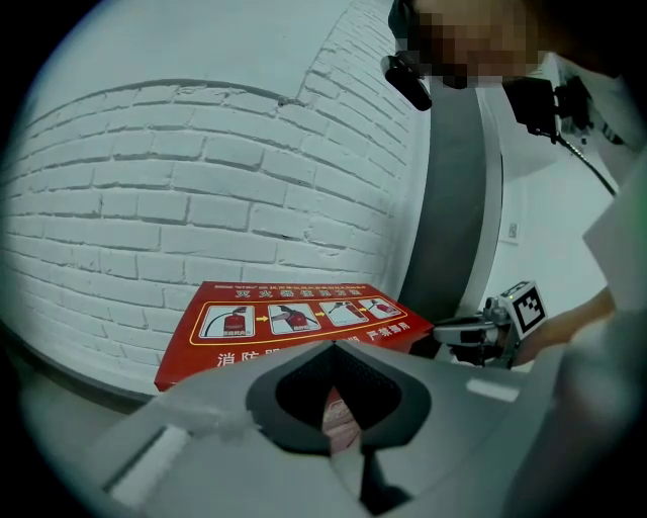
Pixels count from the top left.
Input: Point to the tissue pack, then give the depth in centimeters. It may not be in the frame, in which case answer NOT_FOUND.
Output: NOT_FOUND
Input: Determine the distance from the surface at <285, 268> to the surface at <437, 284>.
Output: 41.6cm
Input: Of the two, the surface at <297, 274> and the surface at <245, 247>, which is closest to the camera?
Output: the surface at <245, 247>
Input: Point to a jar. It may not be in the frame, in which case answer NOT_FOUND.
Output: NOT_FOUND
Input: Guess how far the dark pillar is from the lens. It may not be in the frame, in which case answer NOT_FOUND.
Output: 34.2cm
